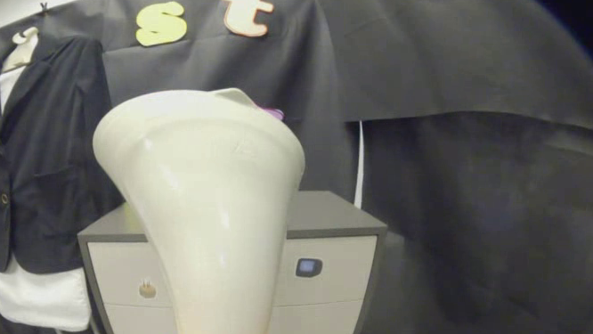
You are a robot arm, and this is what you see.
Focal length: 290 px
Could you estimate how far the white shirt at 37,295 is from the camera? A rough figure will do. ~38 centimetres.
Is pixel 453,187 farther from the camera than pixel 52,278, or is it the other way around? Pixel 453,187.
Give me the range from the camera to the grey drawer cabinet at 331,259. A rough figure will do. ~45 centimetres.
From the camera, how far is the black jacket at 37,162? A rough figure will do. ~41 centimetres.
